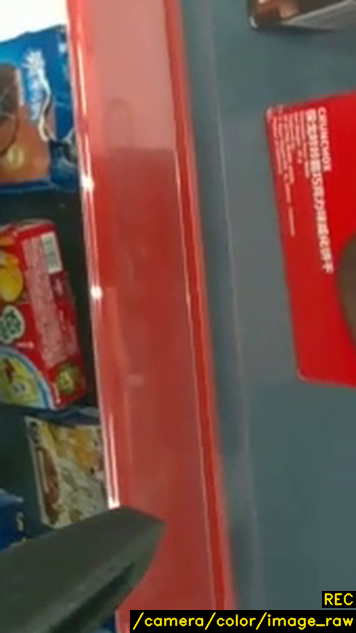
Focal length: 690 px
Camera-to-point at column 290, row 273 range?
I'd say 25.3 cm.
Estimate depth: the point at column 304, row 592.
27.0 cm from the camera.
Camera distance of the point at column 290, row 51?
25.0 cm, roughly.
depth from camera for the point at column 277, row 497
About 25.7 cm.
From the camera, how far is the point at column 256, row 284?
Somewhere near 24.3 cm.
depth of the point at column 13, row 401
Estimated at 56.2 cm.
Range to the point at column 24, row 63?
52.4 cm, roughly.
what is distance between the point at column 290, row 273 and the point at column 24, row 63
Around 36.7 cm.
